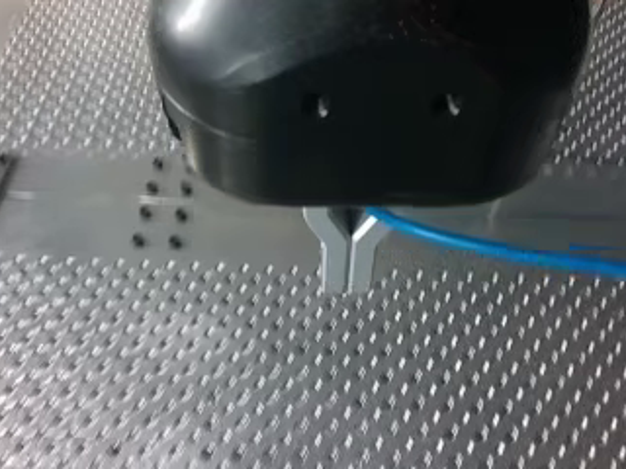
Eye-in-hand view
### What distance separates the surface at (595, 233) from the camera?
about 50.8 cm

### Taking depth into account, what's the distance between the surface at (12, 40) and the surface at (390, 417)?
about 57.2 cm

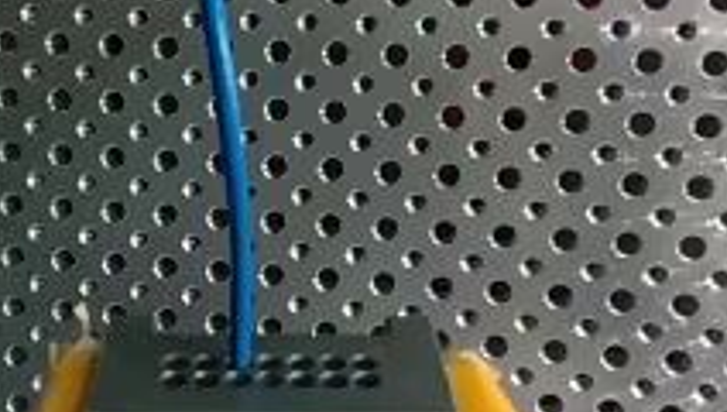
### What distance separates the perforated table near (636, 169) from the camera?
about 35.3 cm

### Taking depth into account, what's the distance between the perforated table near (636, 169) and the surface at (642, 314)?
about 5.0 cm

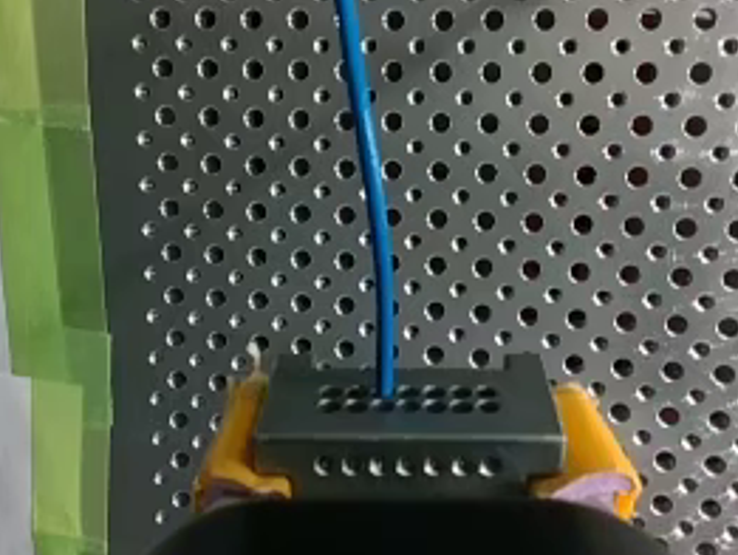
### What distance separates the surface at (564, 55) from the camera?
about 33.6 cm

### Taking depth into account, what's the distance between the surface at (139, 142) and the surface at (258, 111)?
about 5.6 cm

